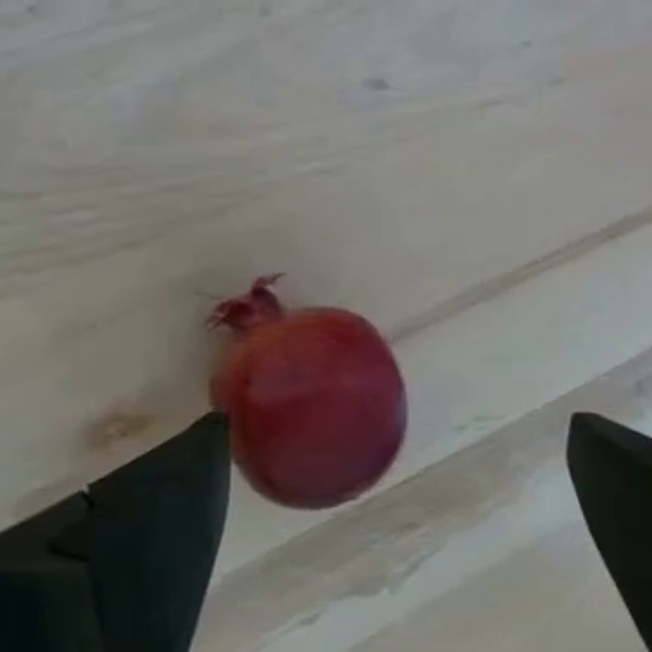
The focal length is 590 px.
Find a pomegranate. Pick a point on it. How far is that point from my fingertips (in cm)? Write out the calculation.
Where the fingertips would meet: pixel (398, 434), depth ~ 11.0 cm
Pomegranate: pixel (308, 381), depth ~ 12.3 cm
Forward = object depth - fingertip depth = 12.3 - 11.0 = 1.3 cm
Right of the fingertips ~ -1.7 cm
Down from the fingertips ~ -0.9 cm
Total distance = sqrt(forward**2 + right**2 + down**2) = sqrt(1.3**2 + (-1.7)**2 + (-0.9)**2) = 2.3 cm
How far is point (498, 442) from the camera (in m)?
0.188
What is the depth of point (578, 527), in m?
0.209
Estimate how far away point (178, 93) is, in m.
0.135
